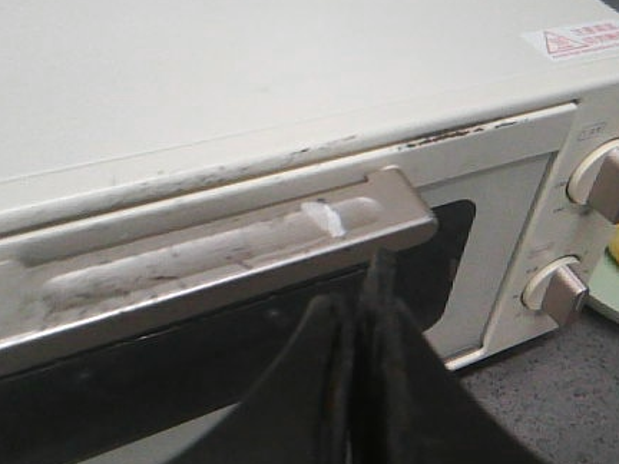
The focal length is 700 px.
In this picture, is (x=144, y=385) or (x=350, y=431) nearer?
(x=350, y=431)

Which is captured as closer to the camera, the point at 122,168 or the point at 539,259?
the point at 122,168

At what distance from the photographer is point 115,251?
20.4 centimetres

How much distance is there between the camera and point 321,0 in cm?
29.2

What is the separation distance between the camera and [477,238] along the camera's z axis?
0.303m

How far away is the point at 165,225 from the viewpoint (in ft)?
0.695

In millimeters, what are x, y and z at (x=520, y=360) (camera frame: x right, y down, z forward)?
(126, 76, 416)

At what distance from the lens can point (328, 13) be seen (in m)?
0.283

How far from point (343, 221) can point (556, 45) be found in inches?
5.10

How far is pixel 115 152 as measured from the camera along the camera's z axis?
21.1 centimetres

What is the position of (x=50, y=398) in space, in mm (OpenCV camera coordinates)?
(-84, 54, 244)

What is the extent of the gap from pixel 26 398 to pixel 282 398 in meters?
0.180

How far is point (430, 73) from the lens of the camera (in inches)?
10.02

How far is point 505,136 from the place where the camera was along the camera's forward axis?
25.6cm

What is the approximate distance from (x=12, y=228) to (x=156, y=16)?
0.113m

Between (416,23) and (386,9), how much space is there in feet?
0.053

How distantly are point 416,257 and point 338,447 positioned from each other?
8.39 inches

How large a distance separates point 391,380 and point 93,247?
13.7 centimetres

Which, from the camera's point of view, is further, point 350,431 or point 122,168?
point 122,168

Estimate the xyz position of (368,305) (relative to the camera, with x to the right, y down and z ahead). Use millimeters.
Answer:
(10, 12, 117)

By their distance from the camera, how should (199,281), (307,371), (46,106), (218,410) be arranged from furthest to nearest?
(218,410) → (46,106) → (199,281) → (307,371)

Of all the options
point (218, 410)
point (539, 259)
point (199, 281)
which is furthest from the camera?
point (539, 259)

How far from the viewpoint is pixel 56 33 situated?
10.08 inches
